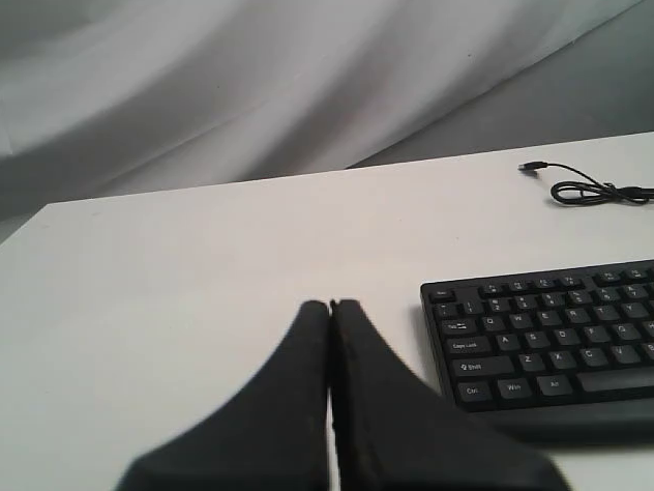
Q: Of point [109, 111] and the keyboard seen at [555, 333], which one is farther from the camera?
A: I think point [109, 111].
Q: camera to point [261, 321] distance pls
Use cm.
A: Roughly 43.8 centimetres.
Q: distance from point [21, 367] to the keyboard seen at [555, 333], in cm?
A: About 41.5 centimetres, straight-line.
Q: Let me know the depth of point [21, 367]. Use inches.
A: Somewhere near 17.0 inches.
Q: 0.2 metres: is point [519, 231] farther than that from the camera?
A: yep
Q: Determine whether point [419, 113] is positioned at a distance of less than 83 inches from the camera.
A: yep
